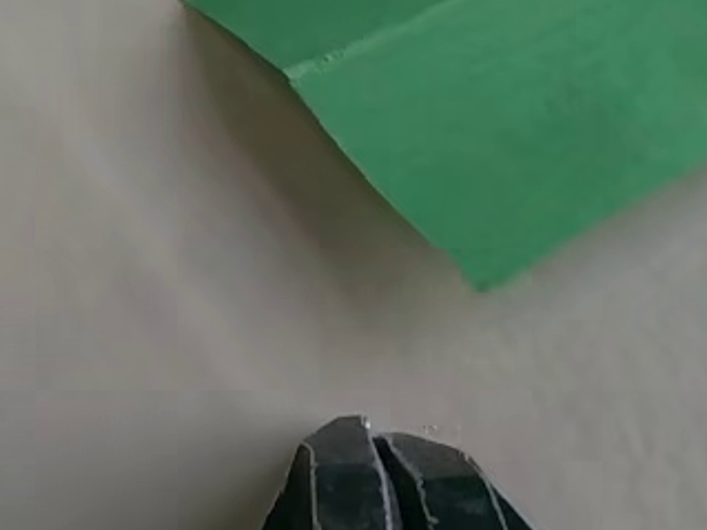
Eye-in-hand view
How far is the spot at (273, 462) from me, looking through this camera?
Answer: 103 millimetres
Guess how far the spot at (524, 185) is from the lens.
Answer: 110 millimetres
What is the distance between the camera and the spot at (267, 418)?
Answer: 106 millimetres
Does the spot at (103, 437) appear closer to the camera than the spot at (369, 5) in this picture? Answer yes or no.
Answer: yes
How far does the camera sit from the spot at (668, 300)?
Answer: 112 millimetres
Find the distance between the spot at (623, 304) and the camera.
Answer: 112 millimetres
